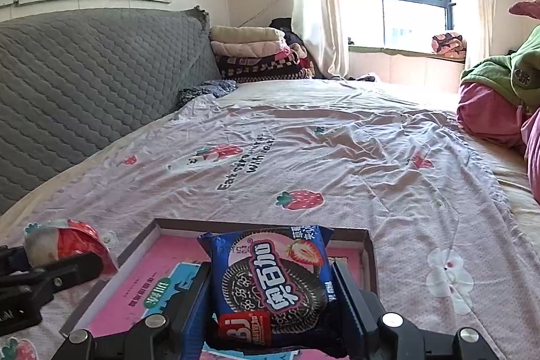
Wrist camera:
the snack seen at <271, 276> width: 4.6 centimetres
the grey headboard depth: 70.4 centimetres
est. distance the grey headboard seen at <79, 81> to the snack seen at <271, 276>: 101.1 centimetres
